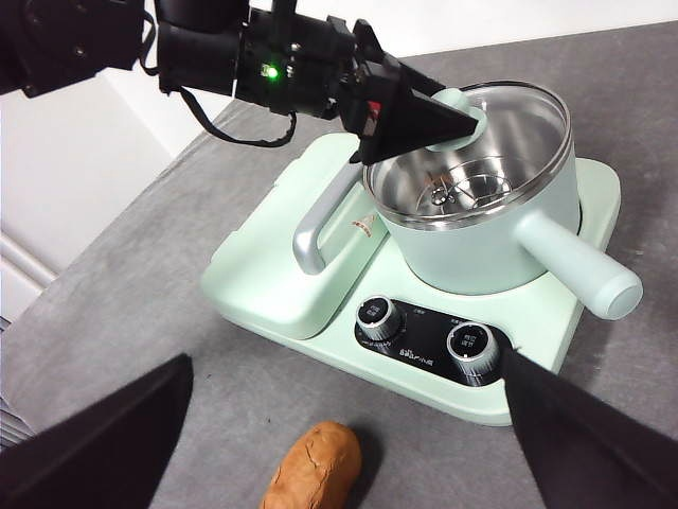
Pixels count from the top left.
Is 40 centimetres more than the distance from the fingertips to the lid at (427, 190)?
Yes

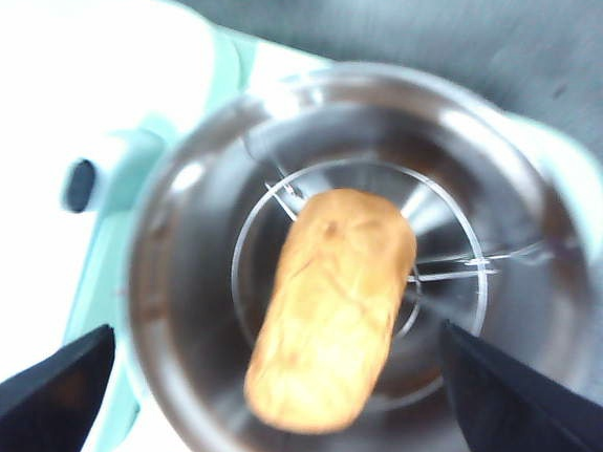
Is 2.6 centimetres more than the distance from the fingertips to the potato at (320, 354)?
No

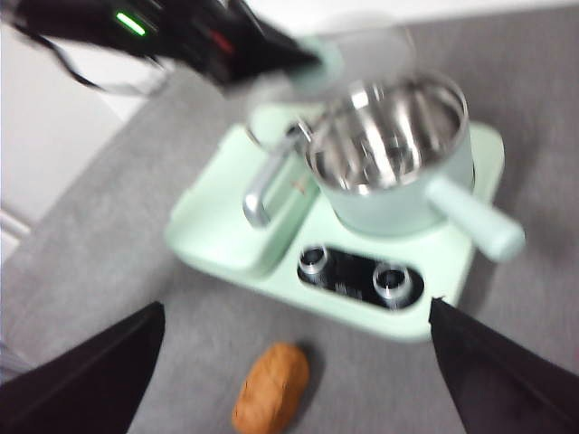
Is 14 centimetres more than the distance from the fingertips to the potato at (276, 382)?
No

